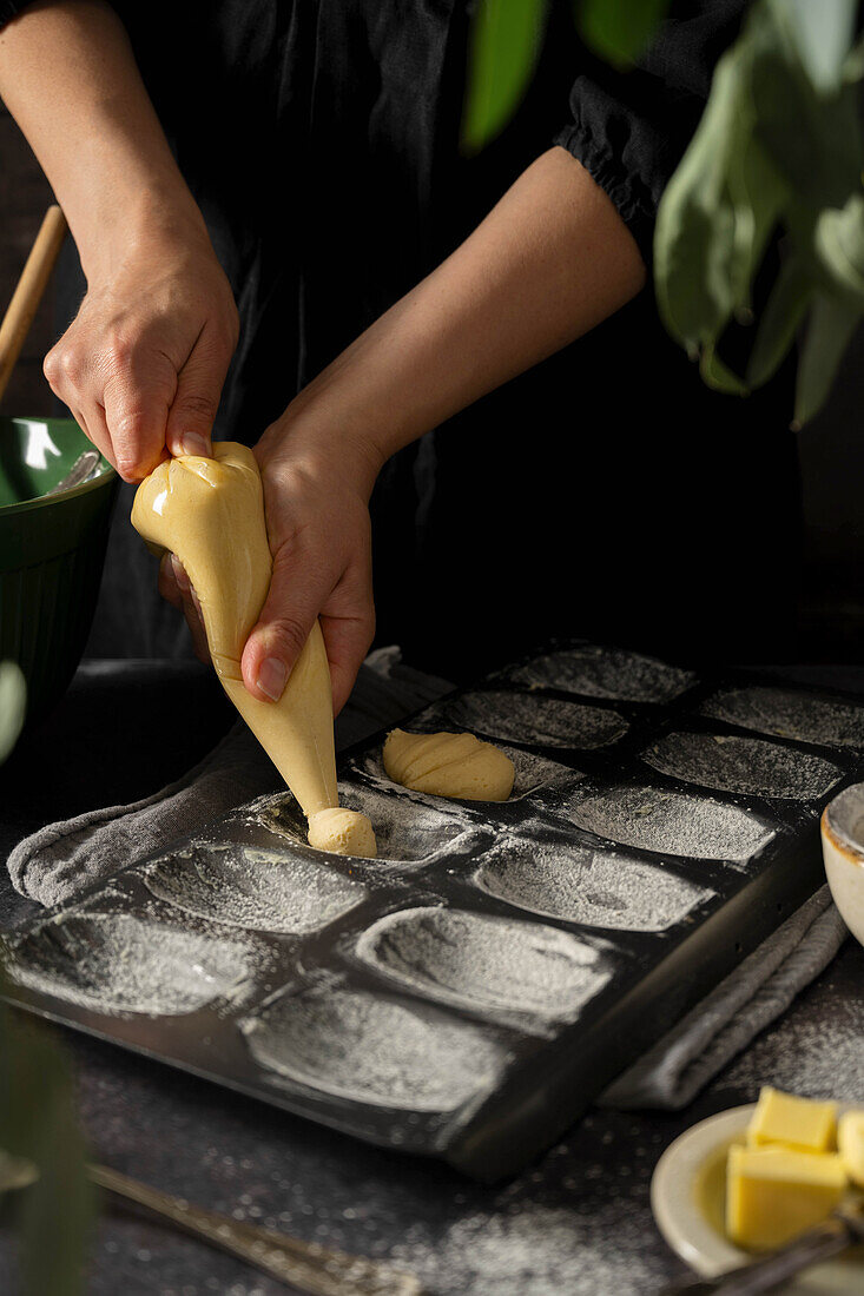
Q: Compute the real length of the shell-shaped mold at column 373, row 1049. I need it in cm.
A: 7.4
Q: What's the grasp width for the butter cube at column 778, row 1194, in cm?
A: 3.1
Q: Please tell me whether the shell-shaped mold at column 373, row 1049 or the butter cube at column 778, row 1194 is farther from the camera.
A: shell-shaped mold
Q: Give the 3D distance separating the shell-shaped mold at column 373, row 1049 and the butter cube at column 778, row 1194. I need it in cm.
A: 12.8
